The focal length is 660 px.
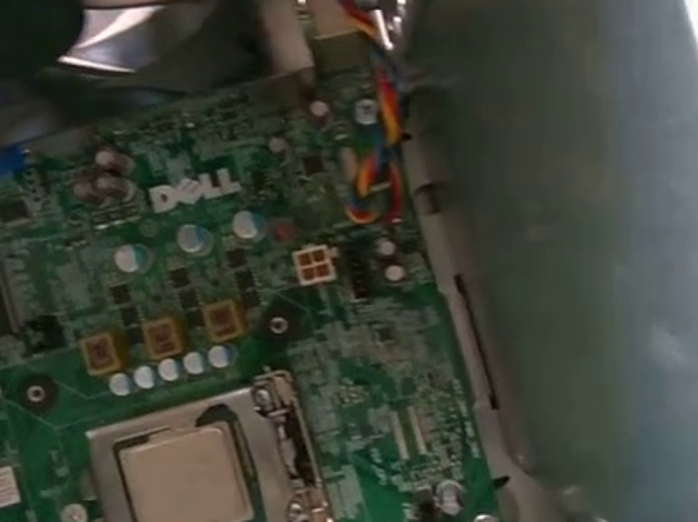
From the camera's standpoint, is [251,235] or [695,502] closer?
[695,502]

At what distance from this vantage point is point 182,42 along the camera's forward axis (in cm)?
14.1

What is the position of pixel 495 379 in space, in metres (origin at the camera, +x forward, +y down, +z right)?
(0.207, 0.038, 0.046)

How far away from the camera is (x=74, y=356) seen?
0.20 metres

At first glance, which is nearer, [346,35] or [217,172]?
[346,35]

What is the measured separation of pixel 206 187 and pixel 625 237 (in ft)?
0.46

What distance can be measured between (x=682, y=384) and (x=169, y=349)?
0.479ft

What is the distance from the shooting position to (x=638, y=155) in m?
0.08

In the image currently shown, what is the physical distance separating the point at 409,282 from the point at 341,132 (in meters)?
0.05

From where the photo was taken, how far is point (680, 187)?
0.07 metres

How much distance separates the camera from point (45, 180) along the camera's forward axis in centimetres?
20.2

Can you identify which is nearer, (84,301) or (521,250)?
(521,250)

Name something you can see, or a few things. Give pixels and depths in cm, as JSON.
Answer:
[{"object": "green board", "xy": [29, 259], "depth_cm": 20.1}]

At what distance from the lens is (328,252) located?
0.627ft

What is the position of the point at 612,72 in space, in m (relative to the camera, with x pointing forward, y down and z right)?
(0.083, -0.024, 0.033)

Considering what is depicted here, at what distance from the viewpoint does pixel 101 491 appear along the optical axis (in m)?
0.19

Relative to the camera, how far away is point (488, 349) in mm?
207

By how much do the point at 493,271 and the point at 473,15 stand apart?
0.222 ft
